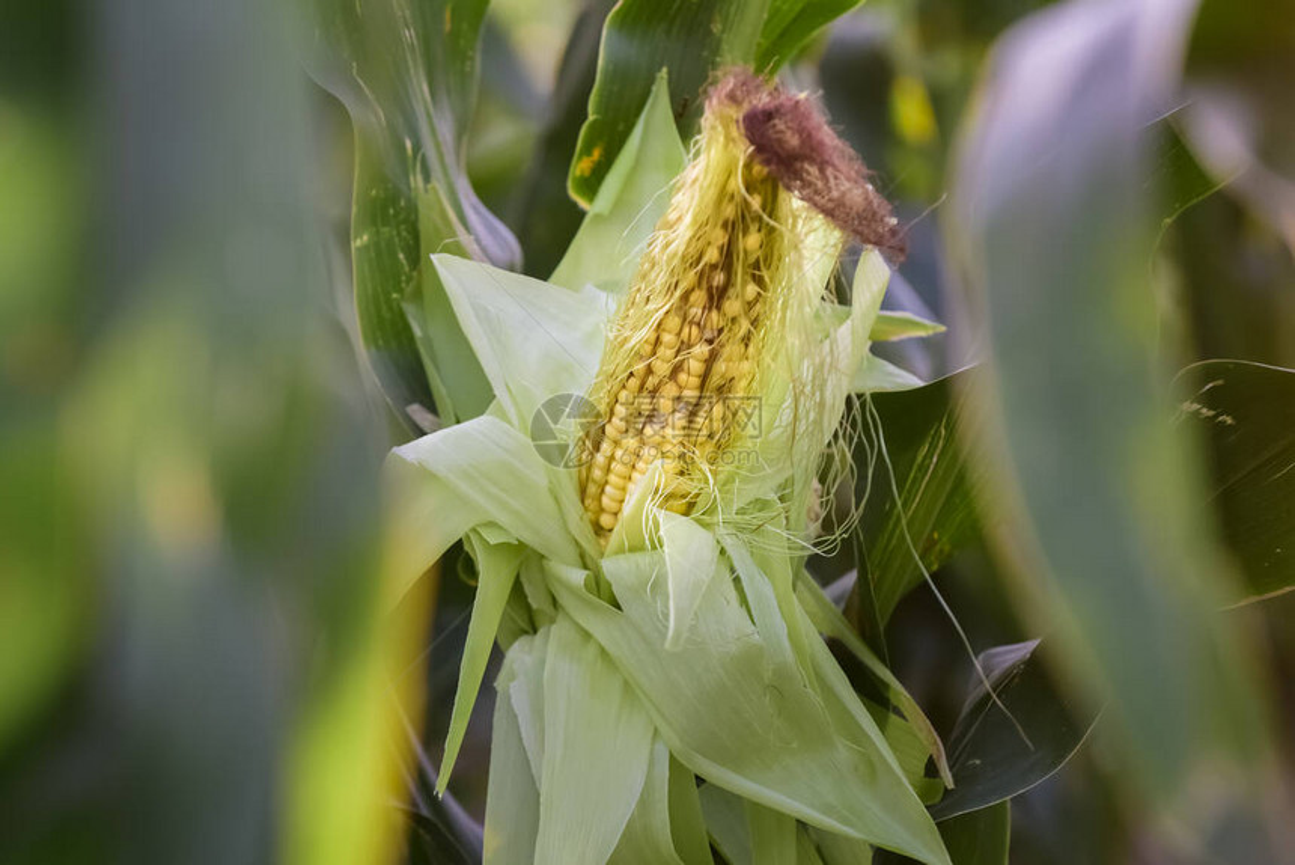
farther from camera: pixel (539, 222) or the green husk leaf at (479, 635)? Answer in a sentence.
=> Measured from the camera, the farther of pixel (539, 222) and the green husk leaf at (479, 635) is pixel (539, 222).
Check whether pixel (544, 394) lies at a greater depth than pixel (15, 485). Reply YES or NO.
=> YES.
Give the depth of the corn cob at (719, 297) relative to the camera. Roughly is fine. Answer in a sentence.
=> The corn cob at (719, 297) sits 420 mm from the camera.
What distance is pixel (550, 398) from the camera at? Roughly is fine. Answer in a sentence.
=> Seen from the camera, pixel (550, 398) lies at a depth of 447 mm.
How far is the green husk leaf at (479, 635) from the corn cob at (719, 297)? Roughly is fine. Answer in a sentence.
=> Taking depth into account, the green husk leaf at (479, 635) and the corn cob at (719, 297) are 124 mm apart.
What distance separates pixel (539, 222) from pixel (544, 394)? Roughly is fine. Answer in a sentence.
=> Measured in 3D, the distance from pixel (539, 222) to pixel (544, 394) is 153 mm.
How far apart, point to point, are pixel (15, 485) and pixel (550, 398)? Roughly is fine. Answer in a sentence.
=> Measured point to point, pixel (15, 485) and pixel (550, 398) are 258 mm apart.
